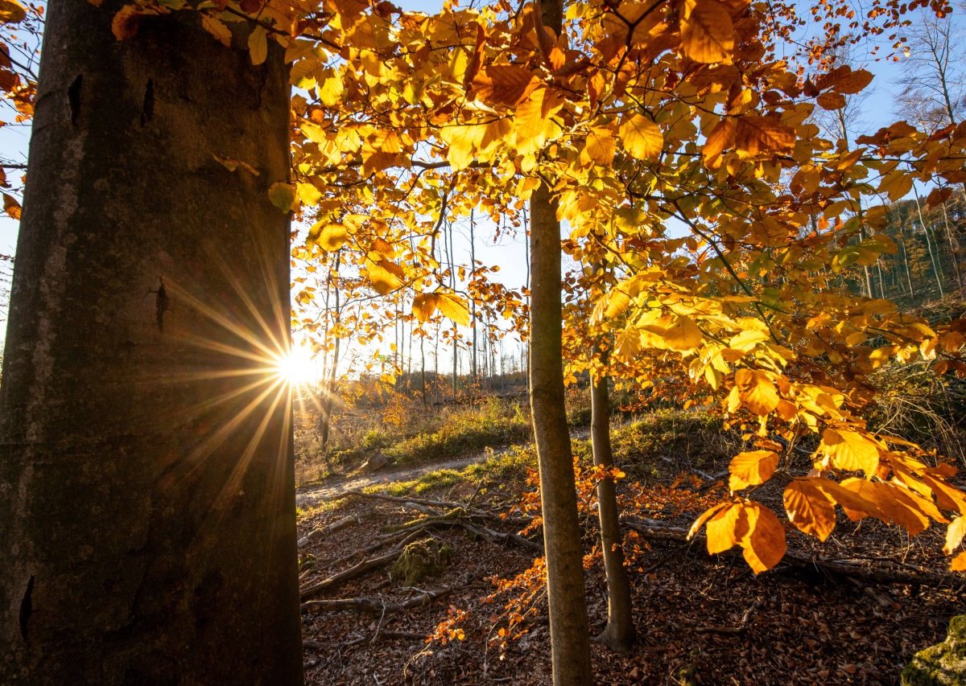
(1) camera to the yellow leaf seen at (762, 539) distance pls
Answer in cm.
Solution: The yellow leaf seen at (762, 539) has a depth from the camera of 51.8 cm.
(2) Determine whether the autumn leaf seen at (504, 84) is positioned farther from the camera than point (954, 149).
Solution: No.
(3) Quick one: depth of point (23, 375) (cm)?
Solution: The distance between the lens and point (23, 375) is 46.0 cm.
(4) Point (43, 449) is how far from the camera (cm)?
Solution: In this image, the depth of point (43, 449) is roughly 45.2 cm.
